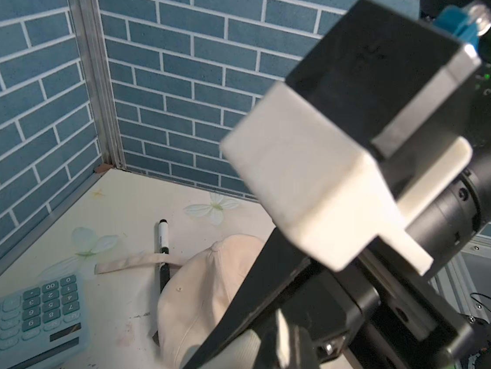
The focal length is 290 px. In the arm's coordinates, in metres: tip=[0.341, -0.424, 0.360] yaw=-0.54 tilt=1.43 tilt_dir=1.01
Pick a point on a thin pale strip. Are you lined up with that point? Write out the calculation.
Thin pale strip: pixel (284, 332)
Where the gripper would land if it went straight down: (283, 333)
Gap right in the picture ≈ -0.001 m
Gap up in the picture ≈ -0.004 m
Picture right, in the arm's axes = (cos(yaw), sin(yaw)) = (cos(-0.54), sin(-0.54)) = (0.858, -0.514)
Picture up, in the arm's axes = (-sin(yaw), cos(yaw)) = (0.514, 0.858)
Move = gap right × picture right + gap up × picture up = -0.001 × (0.858, -0.514) + (-0.004) × (0.514, 0.858) = (-0.003, -0.003) m
New position = tip + move = (0.341, -0.424) + (-0.003, -0.003) = (0.338, -0.427) m
Distance to move = √((-0.003)² + (-0.003)²) = 0.004 m
Lined up (within 0.02 m)? 0.004 < 0.02, so yes
